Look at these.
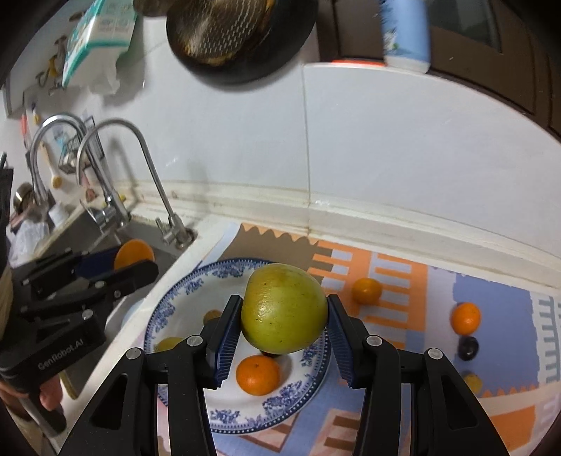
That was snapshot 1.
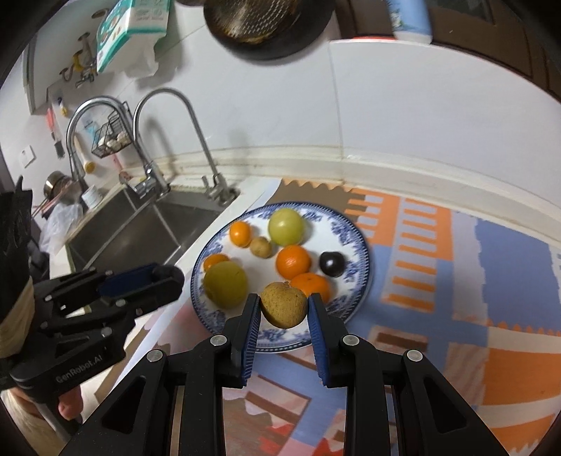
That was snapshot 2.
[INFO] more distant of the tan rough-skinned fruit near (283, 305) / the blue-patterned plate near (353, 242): The blue-patterned plate.
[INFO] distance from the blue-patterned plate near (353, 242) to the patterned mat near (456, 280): 14 centimeters.
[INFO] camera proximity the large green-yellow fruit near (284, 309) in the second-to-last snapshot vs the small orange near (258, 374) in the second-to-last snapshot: The large green-yellow fruit.
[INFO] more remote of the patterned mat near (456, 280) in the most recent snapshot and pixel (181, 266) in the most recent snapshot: Pixel (181, 266) in the most recent snapshot.
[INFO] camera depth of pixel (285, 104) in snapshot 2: 31 centimeters.
